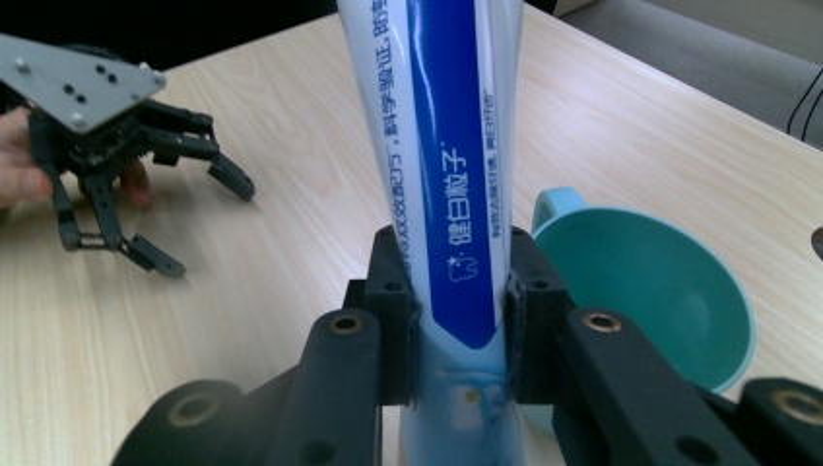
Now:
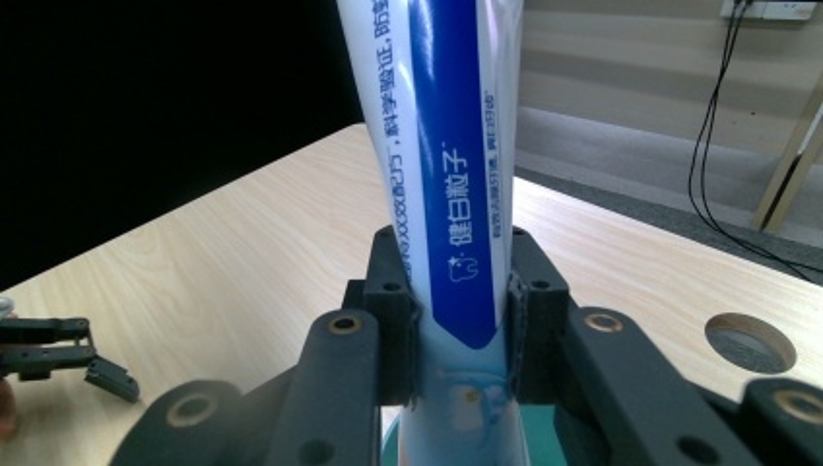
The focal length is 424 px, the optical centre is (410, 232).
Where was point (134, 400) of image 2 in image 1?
[248, 200]
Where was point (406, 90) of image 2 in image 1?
moved
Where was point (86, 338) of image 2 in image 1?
[208, 135]
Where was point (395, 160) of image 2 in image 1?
moved
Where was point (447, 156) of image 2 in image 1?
moved
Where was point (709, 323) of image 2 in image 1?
[817, 231]
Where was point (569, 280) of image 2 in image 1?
[676, 167]
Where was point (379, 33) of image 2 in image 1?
moved
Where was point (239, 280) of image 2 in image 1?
[338, 113]
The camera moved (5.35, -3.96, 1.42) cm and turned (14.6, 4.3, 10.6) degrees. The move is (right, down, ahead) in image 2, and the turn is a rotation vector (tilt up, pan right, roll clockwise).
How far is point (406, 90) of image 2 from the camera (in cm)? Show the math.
In image 1: it moved, so can't triangulate
Depth ~ 7.3 cm
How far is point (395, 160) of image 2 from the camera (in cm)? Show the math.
In image 1: it moved, so can't triangulate
Depth ~ 7.8 cm
